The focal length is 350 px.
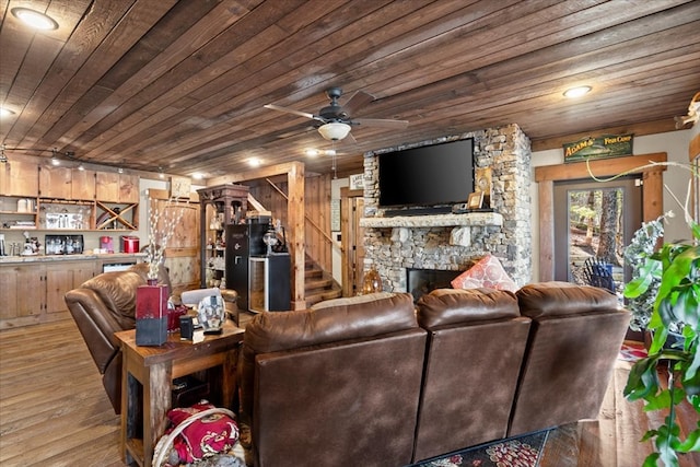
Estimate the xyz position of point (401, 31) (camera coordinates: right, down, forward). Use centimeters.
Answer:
(31, -122, 210)

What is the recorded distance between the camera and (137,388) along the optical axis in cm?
199

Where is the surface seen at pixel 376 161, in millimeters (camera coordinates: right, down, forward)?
(400, -1078, 5195)

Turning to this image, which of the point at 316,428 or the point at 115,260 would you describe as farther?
the point at 115,260

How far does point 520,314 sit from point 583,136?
340 centimetres

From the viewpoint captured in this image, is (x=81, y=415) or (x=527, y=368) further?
(x=81, y=415)

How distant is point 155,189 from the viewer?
22.1 feet

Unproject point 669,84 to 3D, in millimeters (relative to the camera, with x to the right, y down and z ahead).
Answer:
(2698, -1255, 2934)

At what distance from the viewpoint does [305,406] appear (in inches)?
60.6

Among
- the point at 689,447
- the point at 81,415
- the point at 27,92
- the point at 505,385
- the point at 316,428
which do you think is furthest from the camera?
the point at 27,92

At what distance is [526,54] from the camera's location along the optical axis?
7.94 ft

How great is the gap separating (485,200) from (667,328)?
3301 millimetres

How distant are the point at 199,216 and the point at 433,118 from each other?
5.44 meters

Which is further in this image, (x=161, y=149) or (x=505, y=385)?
(x=161, y=149)

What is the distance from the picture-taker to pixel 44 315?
500 cm

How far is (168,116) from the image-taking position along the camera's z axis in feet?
11.9

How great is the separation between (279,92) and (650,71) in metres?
2.95

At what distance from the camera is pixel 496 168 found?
13.6ft

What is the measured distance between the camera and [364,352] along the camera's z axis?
5.19ft

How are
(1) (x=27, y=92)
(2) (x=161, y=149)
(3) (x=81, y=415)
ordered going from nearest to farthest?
(3) (x=81, y=415), (1) (x=27, y=92), (2) (x=161, y=149)

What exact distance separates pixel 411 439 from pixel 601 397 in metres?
1.39

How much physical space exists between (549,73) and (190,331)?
10.2 feet

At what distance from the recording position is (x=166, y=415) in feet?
5.87
